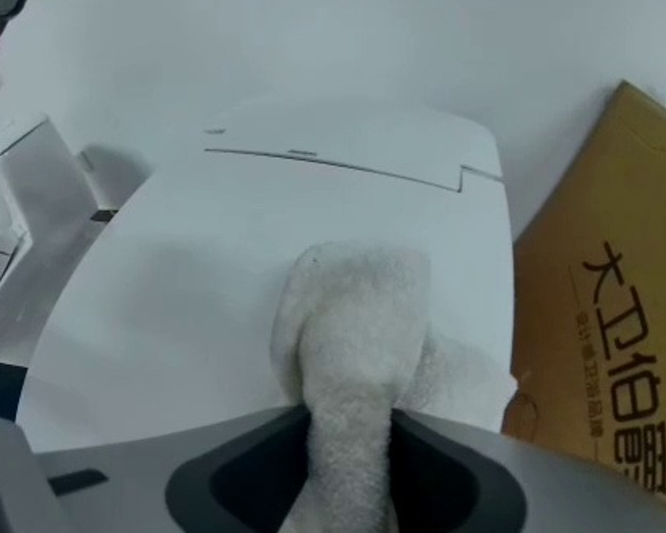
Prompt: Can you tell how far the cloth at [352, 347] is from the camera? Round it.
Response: The camera is 10 cm from the cloth at [352, 347].

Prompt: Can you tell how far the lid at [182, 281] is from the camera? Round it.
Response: The camera is 17 cm from the lid at [182, 281].

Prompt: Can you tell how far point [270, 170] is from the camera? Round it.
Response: The camera is 24 cm from point [270, 170].

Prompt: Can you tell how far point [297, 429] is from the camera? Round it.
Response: The camera is 8 cm from point [297, 429].

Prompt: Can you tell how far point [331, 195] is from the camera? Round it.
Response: The camera is 21 cm from point [331, 195].

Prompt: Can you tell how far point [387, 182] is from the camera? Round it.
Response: The camera is 22 cm from point [387, 182].

